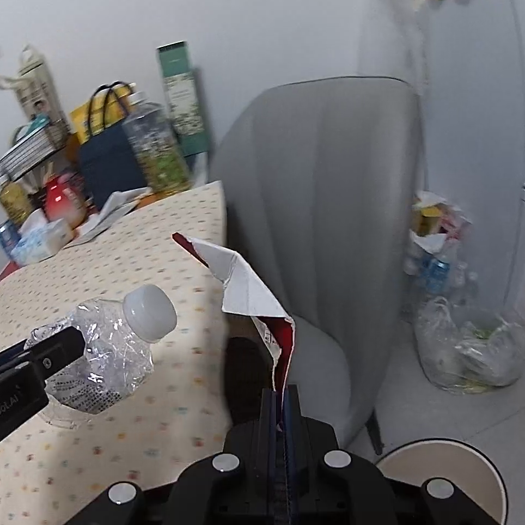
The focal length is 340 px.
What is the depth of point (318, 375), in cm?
59.3
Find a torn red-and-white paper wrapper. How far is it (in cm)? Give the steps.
Location: (248, 296)
Endpoints: (233, 313), (269, 289)
Apparent size = sqrt((269 - 233)^2 + (313 - 289)^2) = 43 px
Physical size ≈ 1.6 cm
Distance = focal length * physical size / apparent size = 340 * 1.6 / 43 = 12.7 cm
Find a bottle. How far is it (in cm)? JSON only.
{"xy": [158, 153], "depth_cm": 57.2}
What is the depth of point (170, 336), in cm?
30.4
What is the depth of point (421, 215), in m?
1.027
